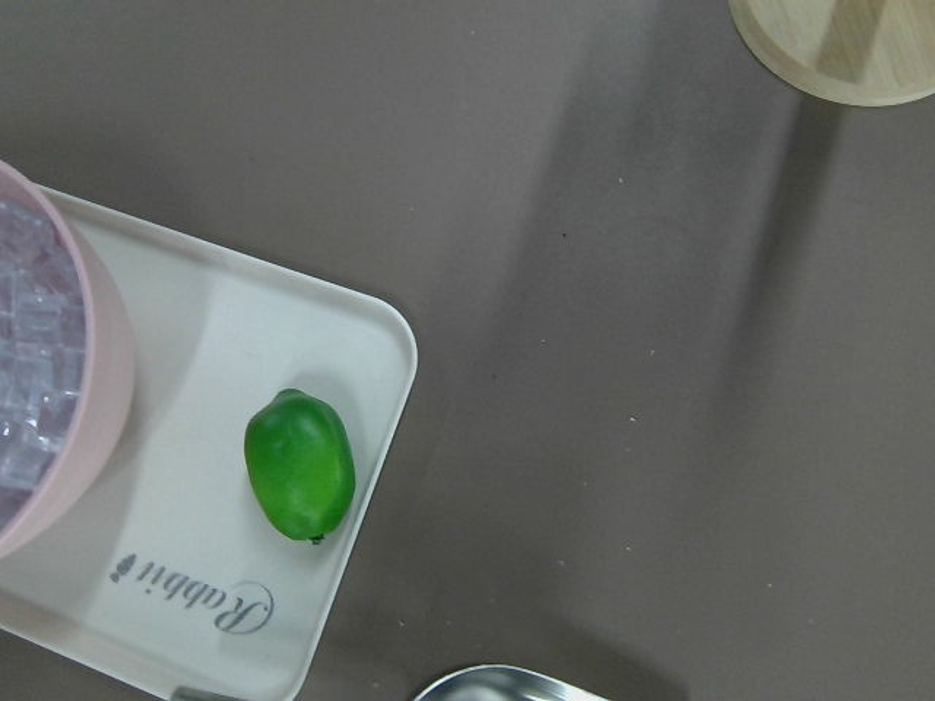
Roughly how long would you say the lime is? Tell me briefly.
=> Probably 75 millimeters.
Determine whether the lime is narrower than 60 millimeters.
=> Yes.
